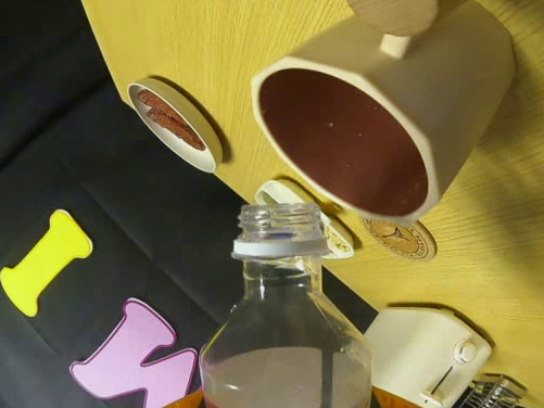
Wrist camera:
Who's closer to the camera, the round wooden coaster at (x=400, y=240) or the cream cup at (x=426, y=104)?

The cream cup.

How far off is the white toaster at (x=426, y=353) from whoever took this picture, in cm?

35.8 centimetres.

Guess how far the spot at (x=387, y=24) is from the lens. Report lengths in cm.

7.8 centimetres.

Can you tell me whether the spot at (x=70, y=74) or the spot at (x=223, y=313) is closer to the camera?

The spot at (x=223, y=313).

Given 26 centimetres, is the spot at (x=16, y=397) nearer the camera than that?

No.

